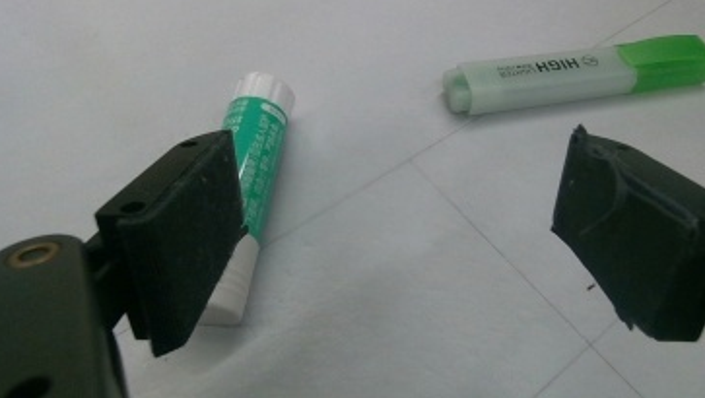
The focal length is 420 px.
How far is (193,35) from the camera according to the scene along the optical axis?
8.92 inches

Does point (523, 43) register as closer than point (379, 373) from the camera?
No

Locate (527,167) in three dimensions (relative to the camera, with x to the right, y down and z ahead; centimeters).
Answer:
(7.1, -1.3, 16.8)

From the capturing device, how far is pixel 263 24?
0.229m

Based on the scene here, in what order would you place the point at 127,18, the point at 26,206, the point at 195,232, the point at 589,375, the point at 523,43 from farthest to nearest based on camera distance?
the point at 127,18
the point at 523,43
the point at 26,206
the point at 589,375
the point at 195,232

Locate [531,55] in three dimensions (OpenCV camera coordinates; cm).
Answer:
(8.0, -6.4, 18.4)

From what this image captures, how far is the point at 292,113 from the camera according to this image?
19.2cm

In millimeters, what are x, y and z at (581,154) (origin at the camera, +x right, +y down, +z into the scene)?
(49, -10, 88)

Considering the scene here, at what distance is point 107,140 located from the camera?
0.622 ft

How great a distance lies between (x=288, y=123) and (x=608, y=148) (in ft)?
0.442

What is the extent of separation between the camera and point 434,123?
0.184 meters

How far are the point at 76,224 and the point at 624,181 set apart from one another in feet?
0.600

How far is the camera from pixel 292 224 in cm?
16.1

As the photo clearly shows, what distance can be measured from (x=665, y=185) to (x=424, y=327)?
86mm

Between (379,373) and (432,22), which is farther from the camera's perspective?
(432,22)

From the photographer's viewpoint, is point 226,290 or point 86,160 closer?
point 226,290

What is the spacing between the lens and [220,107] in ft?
0.645

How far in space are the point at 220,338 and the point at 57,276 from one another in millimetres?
83

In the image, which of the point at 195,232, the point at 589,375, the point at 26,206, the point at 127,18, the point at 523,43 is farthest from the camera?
the point at 127,18

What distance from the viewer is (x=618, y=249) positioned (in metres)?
0.078

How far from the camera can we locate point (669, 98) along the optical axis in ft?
0.602

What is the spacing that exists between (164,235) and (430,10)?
0.202 m

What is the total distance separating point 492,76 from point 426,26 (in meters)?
0.062
